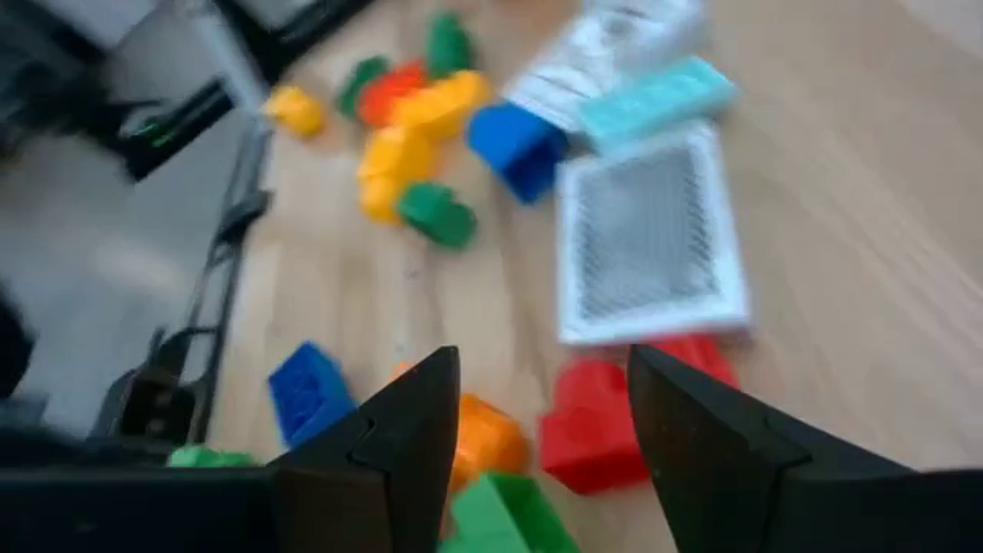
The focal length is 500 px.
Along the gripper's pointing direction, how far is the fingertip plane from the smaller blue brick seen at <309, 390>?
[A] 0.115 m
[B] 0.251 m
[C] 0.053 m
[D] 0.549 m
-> [A]
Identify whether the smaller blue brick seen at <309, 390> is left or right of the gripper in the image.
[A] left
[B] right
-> [A]
